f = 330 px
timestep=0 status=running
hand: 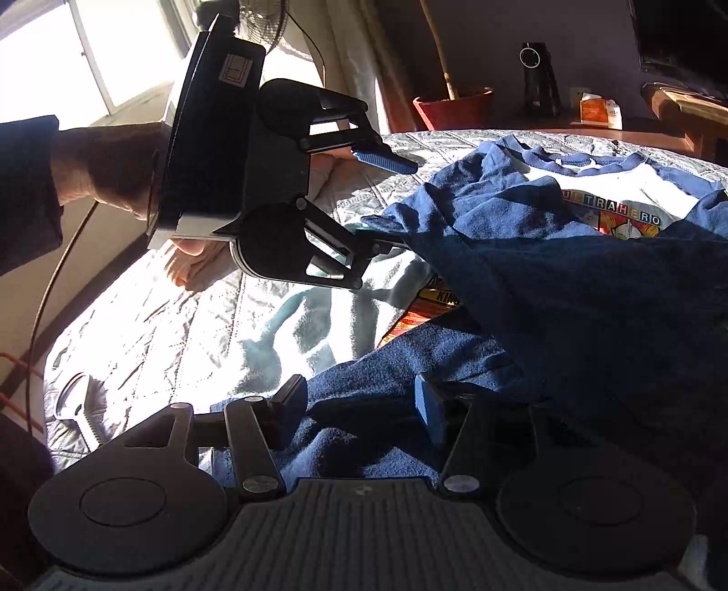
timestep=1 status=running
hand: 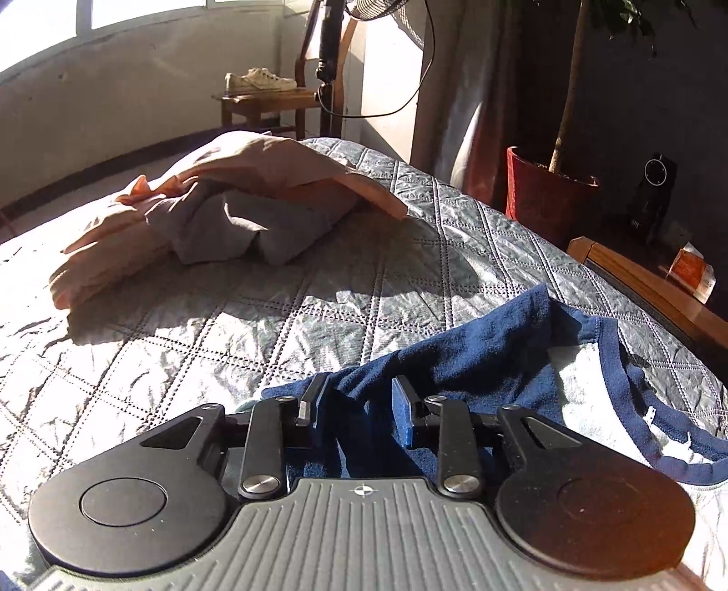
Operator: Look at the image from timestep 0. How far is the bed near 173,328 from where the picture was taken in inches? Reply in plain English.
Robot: The estimated depth of the bed near 173,328 from the camera is 11.2 inches.
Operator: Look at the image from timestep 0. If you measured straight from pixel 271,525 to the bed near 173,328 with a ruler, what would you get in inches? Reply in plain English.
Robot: Straight-line distance, pixel 271,525 to the bed near 173,328: 11.4 inches.
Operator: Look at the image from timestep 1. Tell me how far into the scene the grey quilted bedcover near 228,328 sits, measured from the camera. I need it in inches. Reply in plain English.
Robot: From the look of it, the grey quilted bedcover near 228,328 is 7.9 inches from the camera.
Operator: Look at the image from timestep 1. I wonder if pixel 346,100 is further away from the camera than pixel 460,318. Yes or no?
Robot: yes
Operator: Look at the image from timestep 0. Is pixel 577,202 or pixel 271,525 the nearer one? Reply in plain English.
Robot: Depth-wise, of pixel 577,202 and pixel 271,525, the nearer is pixel 271,525.
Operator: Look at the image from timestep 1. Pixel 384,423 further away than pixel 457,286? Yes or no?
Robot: no
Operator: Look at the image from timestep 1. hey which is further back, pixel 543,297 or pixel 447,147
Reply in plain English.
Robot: Comparing pixel 447,147 and pixel 543,297, the more distant object is pixel 447,147.
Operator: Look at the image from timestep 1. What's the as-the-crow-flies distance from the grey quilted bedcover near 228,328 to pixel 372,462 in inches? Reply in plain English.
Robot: As the crow flies, the grey quilted bedcover near 228,328 to pixel 372,462 is 4.9 inches.
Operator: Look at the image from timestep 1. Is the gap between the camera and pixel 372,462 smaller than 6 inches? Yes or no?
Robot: yes
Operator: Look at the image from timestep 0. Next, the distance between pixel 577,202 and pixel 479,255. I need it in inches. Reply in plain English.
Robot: The direct distance between pixel 577,202 and pixel 479,255 works out to 4.7 inches.
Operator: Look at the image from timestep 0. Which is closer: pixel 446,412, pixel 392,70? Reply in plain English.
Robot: Comparing pixel 446,412 and pixel 392,70, the smaller distance from the camera belongs to pixel 446,412.
